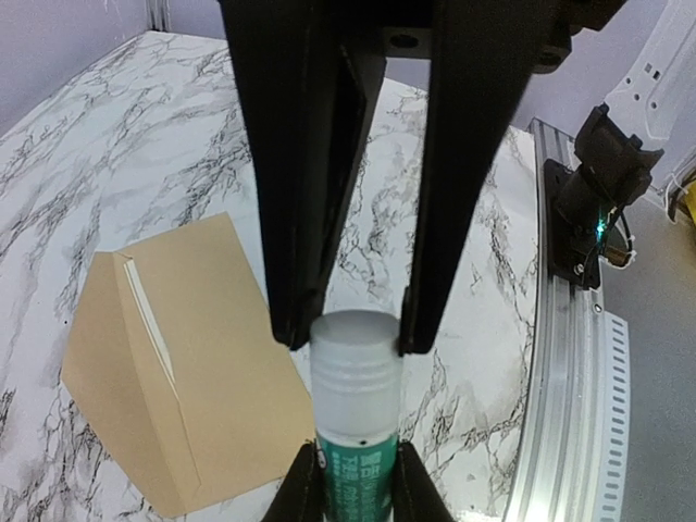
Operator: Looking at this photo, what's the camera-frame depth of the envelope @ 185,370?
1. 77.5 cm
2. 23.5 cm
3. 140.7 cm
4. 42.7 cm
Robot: 2.
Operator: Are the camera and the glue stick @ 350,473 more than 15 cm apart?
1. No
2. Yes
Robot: 1.
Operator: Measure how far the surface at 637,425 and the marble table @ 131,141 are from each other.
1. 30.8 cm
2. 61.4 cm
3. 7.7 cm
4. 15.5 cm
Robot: 2.
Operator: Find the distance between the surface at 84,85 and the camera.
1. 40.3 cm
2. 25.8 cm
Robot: 1.
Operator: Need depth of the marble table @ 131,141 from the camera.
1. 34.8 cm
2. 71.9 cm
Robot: 1.
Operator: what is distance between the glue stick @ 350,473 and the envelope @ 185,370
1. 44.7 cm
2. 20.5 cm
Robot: 2.
